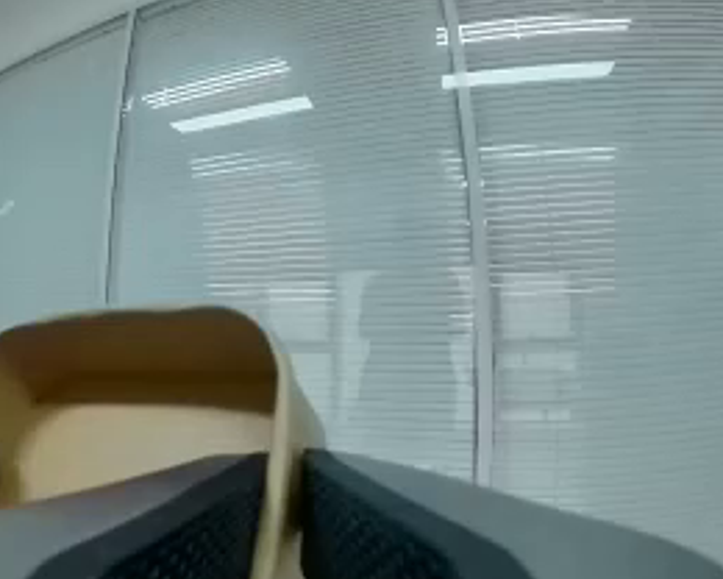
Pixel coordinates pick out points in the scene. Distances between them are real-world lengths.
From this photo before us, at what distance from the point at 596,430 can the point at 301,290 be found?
2.481 feet

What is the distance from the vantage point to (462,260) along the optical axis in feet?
3.138

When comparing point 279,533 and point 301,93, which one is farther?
point 301,93

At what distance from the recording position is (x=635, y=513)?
0.841 metres

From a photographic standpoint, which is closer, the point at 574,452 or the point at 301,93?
the point at 574,452

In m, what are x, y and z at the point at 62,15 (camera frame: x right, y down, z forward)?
(-1.240, -1.158, 1.289)

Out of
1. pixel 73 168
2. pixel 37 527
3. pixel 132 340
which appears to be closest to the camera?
pixel 37 527

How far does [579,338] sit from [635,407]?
20.5 centimetres

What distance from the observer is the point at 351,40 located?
1.040m

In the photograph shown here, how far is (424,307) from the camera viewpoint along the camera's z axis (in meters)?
0.970

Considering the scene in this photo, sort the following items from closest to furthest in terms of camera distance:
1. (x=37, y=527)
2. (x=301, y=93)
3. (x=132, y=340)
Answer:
1. (x=37, y=527)
2. (x=132, y=340)
3. (x=301, y=93)

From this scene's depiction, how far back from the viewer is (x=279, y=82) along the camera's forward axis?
1075 millimetres

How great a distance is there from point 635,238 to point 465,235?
1.278 ft

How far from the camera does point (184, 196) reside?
3.658 ft

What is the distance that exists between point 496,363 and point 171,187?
0.993 m

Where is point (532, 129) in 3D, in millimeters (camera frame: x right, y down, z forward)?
(413, -372, 937)

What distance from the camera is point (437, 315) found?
962 mm

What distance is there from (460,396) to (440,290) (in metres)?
0.243

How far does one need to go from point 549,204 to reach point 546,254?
115mm

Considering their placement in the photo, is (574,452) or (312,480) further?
(574,452)

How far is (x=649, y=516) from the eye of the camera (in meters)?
0.833

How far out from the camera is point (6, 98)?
1.339m

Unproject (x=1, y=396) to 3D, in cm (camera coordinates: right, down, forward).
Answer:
(-15.5, 5.0, 14.2)
